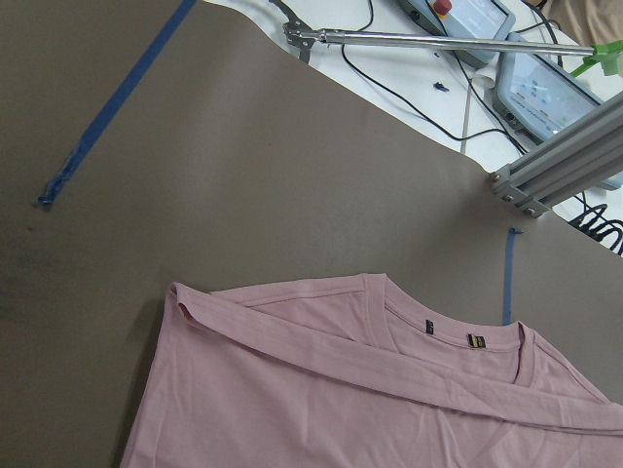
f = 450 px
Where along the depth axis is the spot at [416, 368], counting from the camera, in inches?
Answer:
14.6
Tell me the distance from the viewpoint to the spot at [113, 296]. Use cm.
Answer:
29.1
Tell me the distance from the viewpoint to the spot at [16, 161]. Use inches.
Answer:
11.7
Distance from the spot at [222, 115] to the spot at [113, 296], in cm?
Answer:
17.8
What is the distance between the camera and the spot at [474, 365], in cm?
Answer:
39.9
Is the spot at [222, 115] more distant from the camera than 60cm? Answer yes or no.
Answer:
No.
